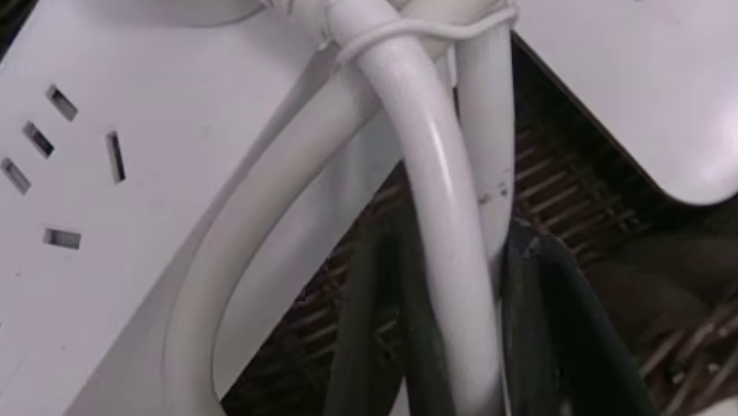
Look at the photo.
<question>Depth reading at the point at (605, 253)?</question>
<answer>Roughly 27.5 centimeters</answer>
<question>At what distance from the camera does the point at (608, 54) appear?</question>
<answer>Roughly 25.2 centimeters</answer>
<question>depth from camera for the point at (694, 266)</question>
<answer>Roughly 22.0 centimeters</answer>
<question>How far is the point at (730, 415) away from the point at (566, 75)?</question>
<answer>Roughly 11.5 centimeters</answer>
